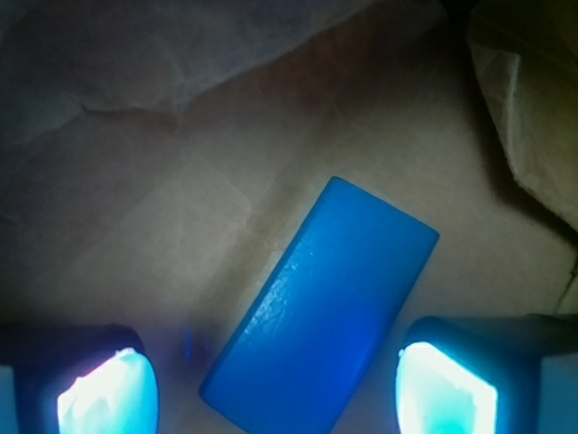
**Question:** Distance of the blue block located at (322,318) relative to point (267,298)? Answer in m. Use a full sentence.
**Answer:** Point (267,298) and the blue block located at (322,318) sit about 0.013 metres from each other.

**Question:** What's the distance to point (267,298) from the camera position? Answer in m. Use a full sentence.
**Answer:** In camera coordinates, point (267,298) has a depth of 0.077 metres.

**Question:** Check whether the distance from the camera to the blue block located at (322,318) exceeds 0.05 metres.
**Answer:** Yes

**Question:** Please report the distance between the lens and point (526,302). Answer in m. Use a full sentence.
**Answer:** Relative to the camera, point (526,302) sits at a depth of 0.088 metres.

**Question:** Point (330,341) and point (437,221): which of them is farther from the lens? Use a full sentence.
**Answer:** Between point (330,341) and point (437,221), the one lying at greater depth is point (437,221).

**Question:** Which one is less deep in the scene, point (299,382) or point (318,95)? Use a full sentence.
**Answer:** Measured from the camera, the closer of point (299,382) and point (318,95) is point (299,382).

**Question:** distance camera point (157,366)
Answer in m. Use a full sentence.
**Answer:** The range from the camera to point (157,366) is 0.082 metres.

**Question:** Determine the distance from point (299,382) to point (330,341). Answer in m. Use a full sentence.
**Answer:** Point (330,341) lies at a distance from point (299,382) of about 0.012 metres.

